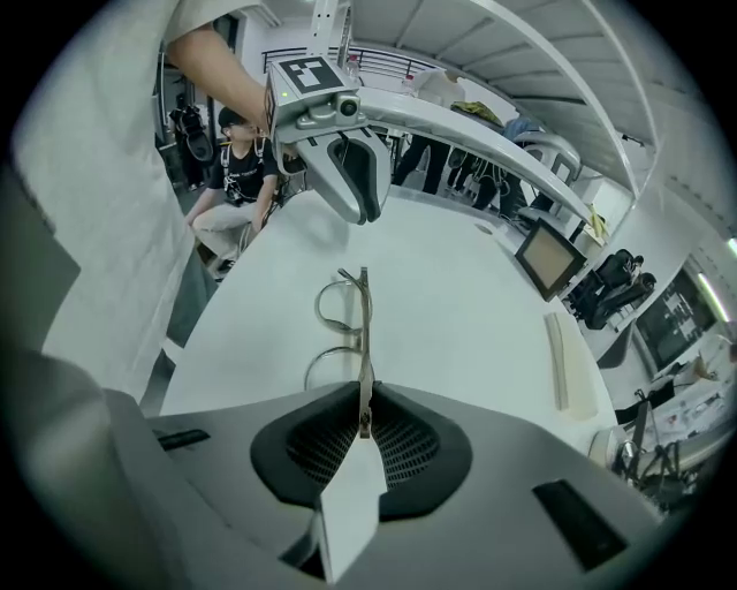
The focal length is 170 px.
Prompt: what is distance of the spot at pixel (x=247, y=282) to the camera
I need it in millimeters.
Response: 167 millimeters

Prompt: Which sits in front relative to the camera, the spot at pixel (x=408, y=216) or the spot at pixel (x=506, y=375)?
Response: the spot at pixel (x=506, y=375)

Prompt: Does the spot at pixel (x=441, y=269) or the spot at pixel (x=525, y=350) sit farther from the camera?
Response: the spot at pixel (x=441, y=269)

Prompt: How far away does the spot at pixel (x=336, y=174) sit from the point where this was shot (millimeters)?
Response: 138 millimeters

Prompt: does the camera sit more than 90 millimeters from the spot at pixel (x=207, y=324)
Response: yep

